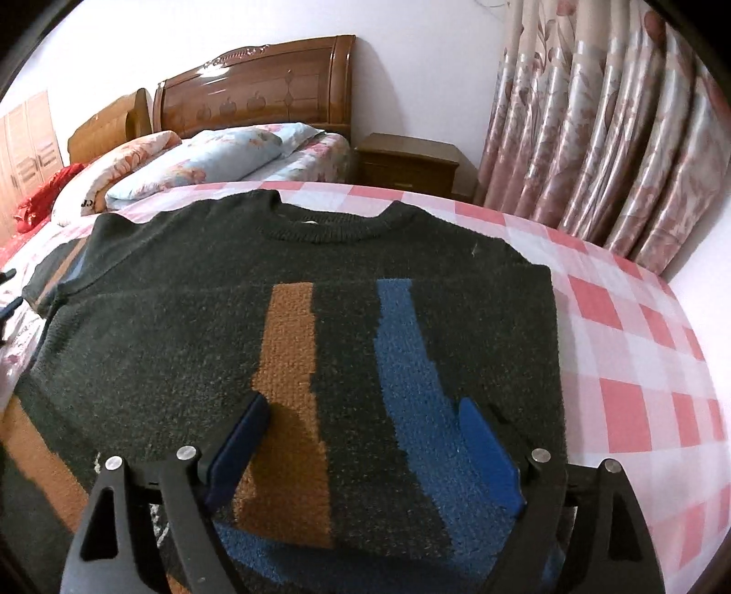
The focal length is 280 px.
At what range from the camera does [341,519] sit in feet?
0.276

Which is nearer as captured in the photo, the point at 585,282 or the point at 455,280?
the point at 455,280

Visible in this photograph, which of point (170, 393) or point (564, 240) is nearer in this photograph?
point (170, 393)

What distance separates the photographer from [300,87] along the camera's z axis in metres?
1.067

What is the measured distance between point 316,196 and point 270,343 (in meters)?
0.194

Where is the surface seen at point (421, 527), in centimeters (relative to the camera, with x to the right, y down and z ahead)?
(2.1, 7.7, 8.1)

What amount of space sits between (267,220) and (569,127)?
637 millimetres

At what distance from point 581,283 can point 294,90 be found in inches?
61.84

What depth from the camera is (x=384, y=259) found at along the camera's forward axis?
18.6cm

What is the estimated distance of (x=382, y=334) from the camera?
0.141 meters

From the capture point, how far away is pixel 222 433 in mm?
78

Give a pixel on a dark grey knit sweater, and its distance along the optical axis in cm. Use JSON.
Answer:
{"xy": [183, 329], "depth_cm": 13.9}

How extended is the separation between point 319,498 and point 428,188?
4.180ft

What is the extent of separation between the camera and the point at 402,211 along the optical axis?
214 millimetres

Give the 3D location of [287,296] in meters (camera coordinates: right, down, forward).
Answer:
(-0.044, -0.013, 0.157)

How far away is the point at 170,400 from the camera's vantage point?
0.362 feet

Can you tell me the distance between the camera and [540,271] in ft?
0.575

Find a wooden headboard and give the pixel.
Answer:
(256, 87)

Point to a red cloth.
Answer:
(37, 197)

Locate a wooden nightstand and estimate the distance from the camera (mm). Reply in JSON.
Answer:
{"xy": [406, 165], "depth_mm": 1087}
